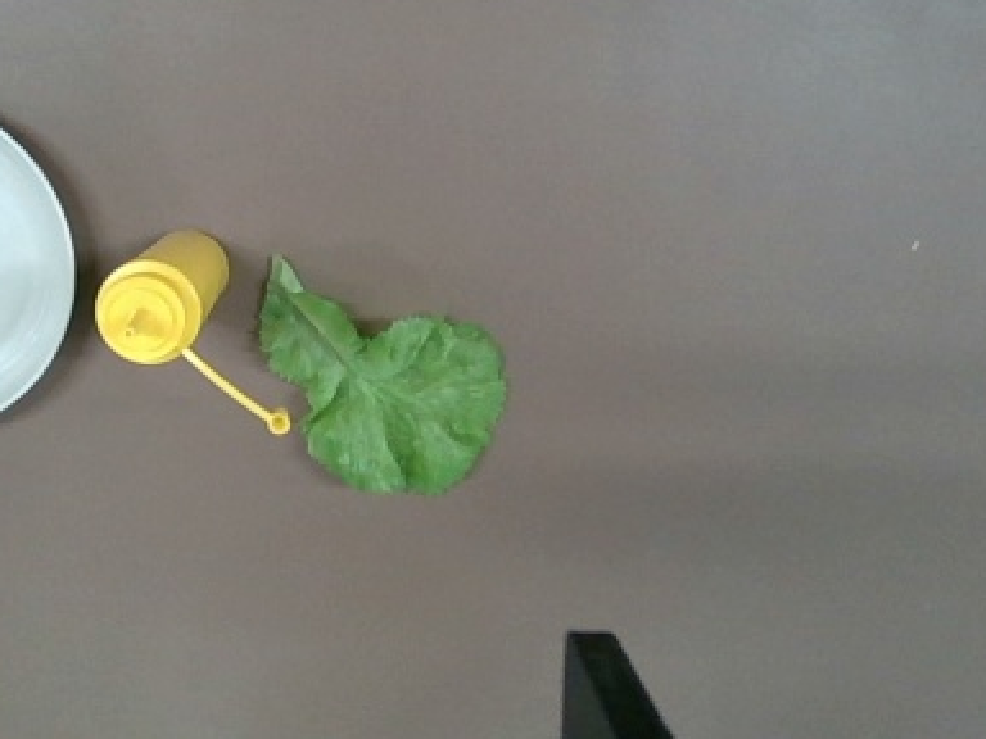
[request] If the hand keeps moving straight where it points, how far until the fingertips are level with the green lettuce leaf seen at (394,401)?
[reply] 41.2 cm
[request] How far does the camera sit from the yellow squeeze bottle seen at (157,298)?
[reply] 43.1 cm
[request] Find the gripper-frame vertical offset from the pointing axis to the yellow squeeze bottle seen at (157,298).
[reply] up: 2.6 cm
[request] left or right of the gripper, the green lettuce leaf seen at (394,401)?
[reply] right
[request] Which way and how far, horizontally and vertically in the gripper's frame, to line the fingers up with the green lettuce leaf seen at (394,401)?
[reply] right: 4.2 cm and down: 5.1 cm
